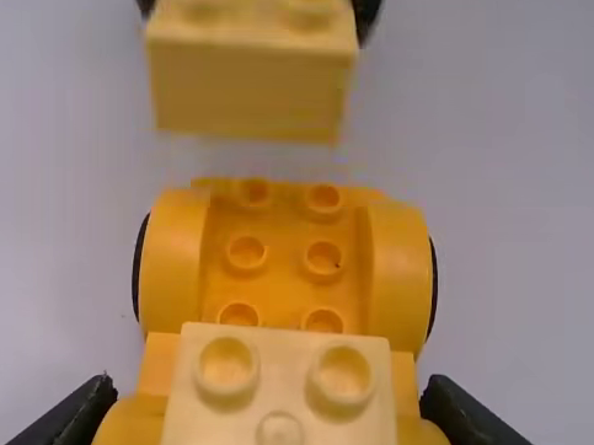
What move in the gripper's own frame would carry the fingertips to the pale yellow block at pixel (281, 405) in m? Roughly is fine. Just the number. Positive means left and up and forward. 0.00, 0.02, -0.02
